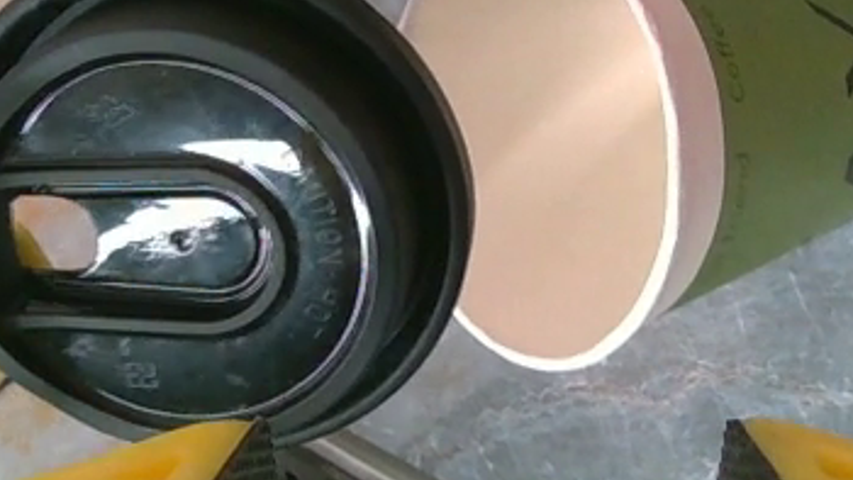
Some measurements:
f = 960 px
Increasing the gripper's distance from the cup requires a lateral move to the left.
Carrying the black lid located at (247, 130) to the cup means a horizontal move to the right in the frame.
